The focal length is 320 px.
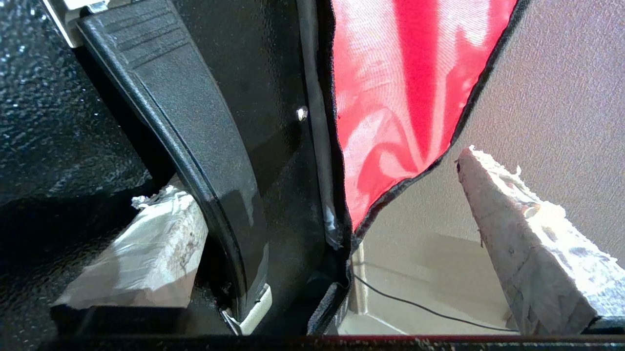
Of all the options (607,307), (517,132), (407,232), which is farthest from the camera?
(407,232)

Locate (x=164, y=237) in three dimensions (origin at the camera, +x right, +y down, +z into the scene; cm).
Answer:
(-3.7, 1.5, 7.7)

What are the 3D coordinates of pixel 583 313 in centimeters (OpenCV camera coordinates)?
(5.5, 2.7, 6.2)

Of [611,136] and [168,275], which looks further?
[611,136]

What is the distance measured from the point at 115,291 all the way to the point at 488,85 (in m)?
0.316

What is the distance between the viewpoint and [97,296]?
0.203ft

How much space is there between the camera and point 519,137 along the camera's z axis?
30.3 cm

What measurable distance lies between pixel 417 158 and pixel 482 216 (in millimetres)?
159

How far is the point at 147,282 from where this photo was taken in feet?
0.215

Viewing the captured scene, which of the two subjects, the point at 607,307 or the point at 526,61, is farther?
the point at 526,61

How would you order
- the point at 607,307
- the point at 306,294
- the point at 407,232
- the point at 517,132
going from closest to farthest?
the point at 607,307
the point at 306,294
the point at 517,132
the point at 407,232

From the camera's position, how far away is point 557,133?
280 millimetres

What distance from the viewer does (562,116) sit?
0.269 m

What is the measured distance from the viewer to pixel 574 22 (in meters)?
0.225

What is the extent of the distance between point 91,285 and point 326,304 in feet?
0.569

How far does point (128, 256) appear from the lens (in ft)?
0.232

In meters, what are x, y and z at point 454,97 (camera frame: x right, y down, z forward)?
(0.110, -0.062, 0.241)

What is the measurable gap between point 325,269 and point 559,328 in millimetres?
170

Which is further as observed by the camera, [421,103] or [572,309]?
[421,103]

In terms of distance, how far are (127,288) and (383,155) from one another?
0.630 feet

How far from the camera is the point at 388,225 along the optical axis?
0.530m

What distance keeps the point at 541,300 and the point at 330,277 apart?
0.541 ft

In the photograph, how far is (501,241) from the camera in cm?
8.9
